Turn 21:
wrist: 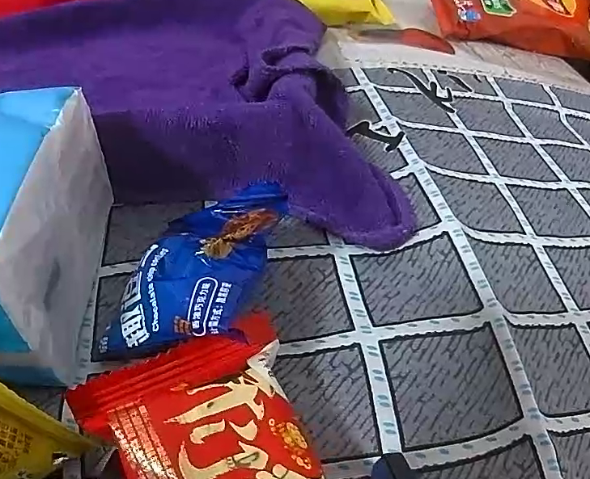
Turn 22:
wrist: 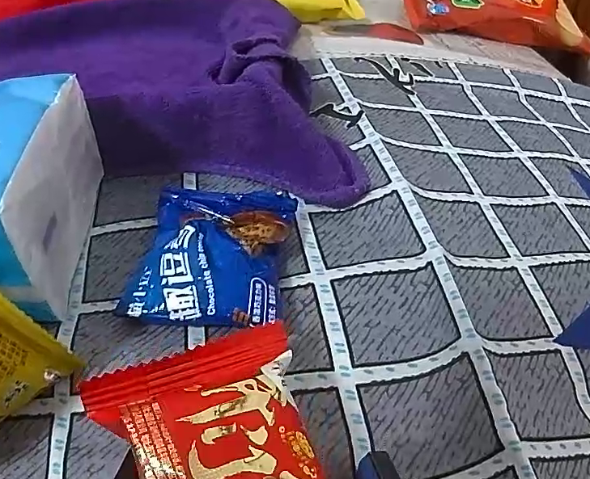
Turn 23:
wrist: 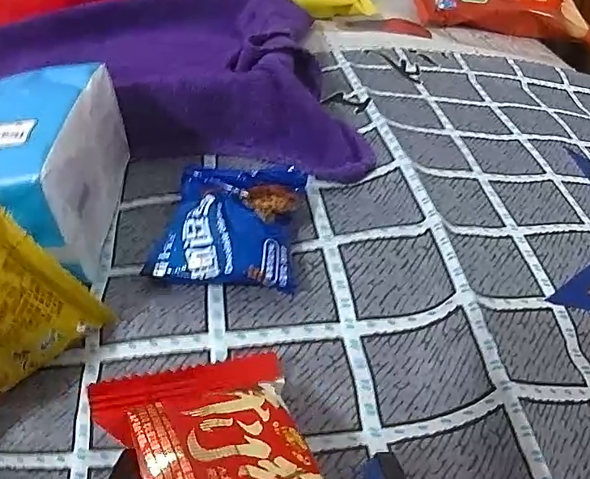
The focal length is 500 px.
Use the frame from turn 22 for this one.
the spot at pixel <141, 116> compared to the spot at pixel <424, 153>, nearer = The spot at pixel <141, 116>
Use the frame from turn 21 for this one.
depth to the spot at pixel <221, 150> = 18 cm
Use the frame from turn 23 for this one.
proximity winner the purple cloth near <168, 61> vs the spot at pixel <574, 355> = The spot at pixel <574, 355>
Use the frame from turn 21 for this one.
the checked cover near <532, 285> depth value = 16 cm
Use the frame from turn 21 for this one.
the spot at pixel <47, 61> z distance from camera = 30 cm
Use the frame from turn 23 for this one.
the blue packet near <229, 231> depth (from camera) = 17 cm
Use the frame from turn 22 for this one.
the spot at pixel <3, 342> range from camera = 11 cm
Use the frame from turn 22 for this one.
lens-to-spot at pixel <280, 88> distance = 20 cm
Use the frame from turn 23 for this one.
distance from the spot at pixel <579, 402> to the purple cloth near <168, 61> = 31 cm
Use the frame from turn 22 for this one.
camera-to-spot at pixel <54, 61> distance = 32 cm
